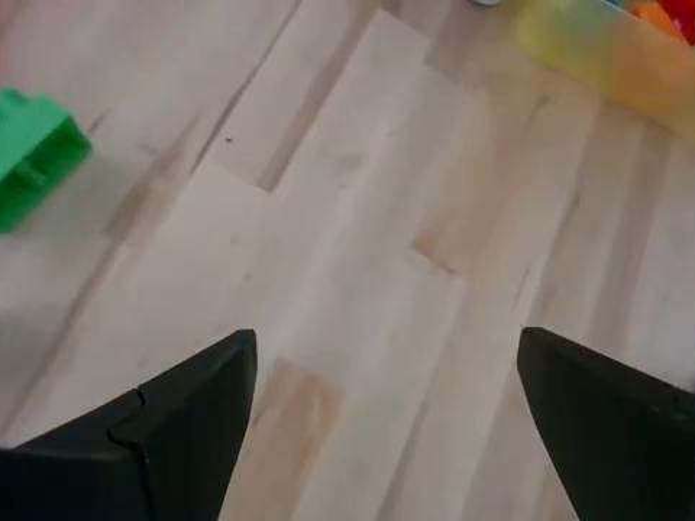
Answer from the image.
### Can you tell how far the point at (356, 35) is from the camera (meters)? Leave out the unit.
0.307

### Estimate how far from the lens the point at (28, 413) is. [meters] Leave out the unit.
0.218

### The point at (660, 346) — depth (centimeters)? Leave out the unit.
32.2

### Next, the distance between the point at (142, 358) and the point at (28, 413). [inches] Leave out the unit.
2.2

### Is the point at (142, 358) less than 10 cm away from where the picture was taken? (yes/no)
No.

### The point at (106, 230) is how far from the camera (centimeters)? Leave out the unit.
24.4

